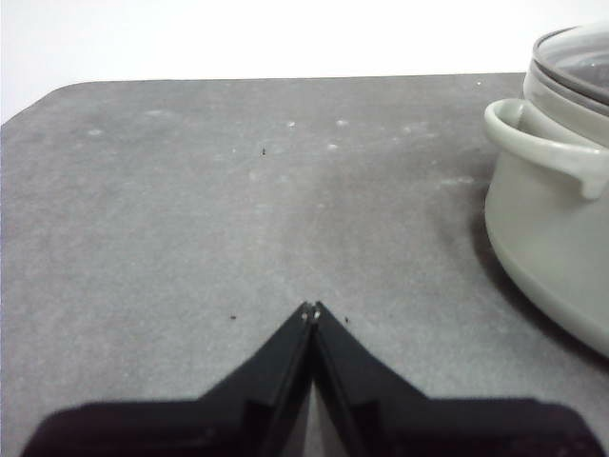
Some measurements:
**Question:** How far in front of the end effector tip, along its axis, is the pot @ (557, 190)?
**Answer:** Approx. 10.9 centimeters

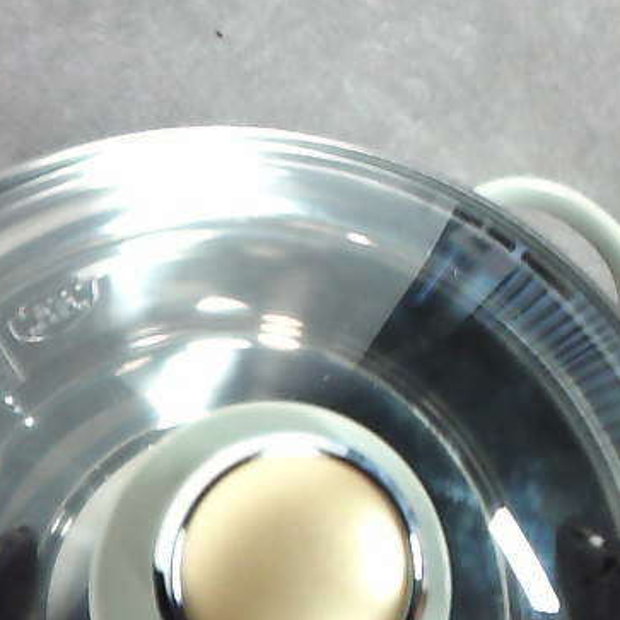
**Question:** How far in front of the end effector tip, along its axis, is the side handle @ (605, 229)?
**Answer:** Approx. 13.0 centimeters

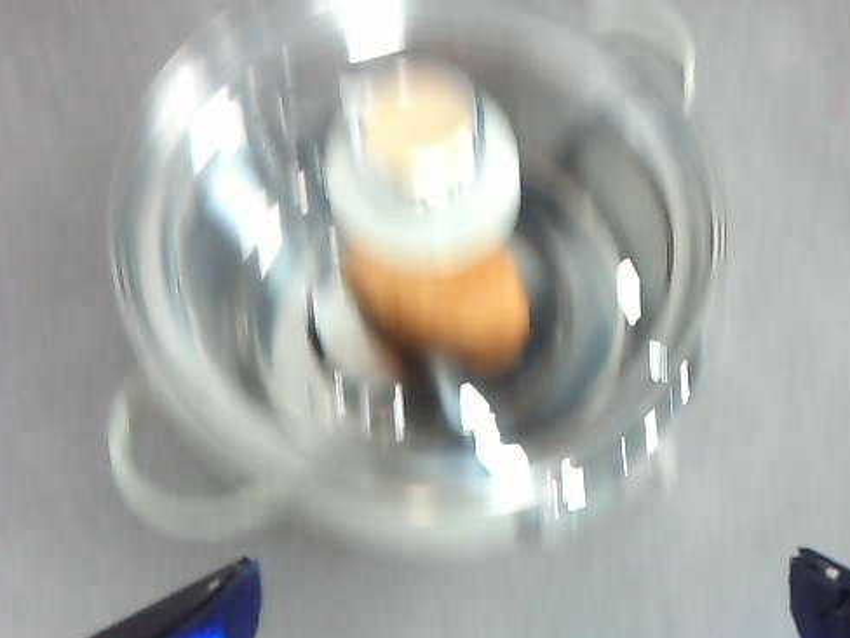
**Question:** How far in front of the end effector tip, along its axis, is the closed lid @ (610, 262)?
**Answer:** Approx. 31.3 centimeters

